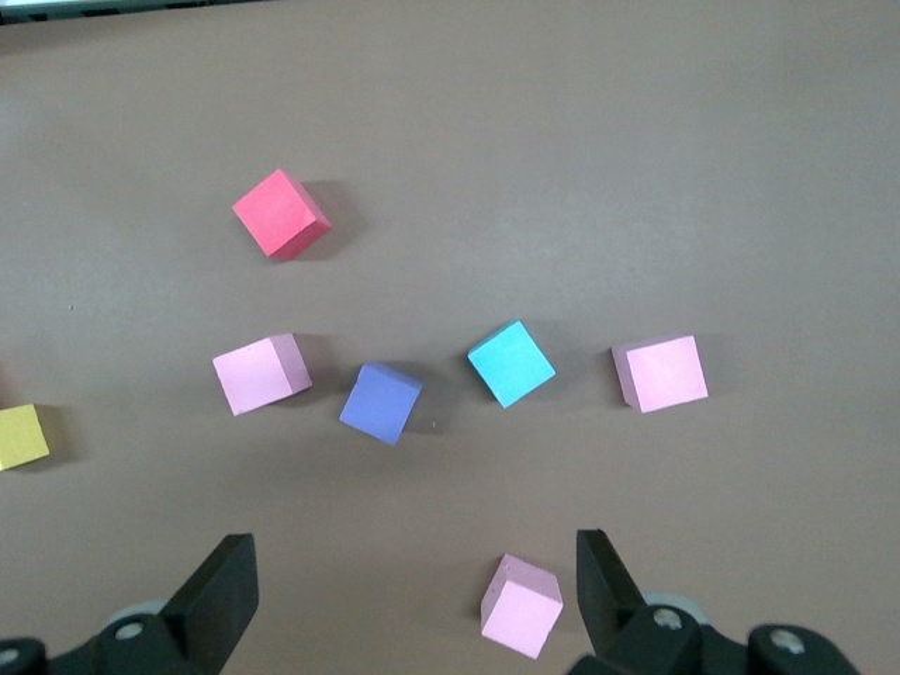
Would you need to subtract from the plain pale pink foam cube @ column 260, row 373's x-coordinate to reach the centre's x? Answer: no
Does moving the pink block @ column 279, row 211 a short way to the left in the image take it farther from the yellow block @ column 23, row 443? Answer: no
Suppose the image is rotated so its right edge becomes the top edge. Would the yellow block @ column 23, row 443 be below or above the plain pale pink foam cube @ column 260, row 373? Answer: below
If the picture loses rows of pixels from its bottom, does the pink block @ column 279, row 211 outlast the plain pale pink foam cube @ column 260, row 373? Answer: yes
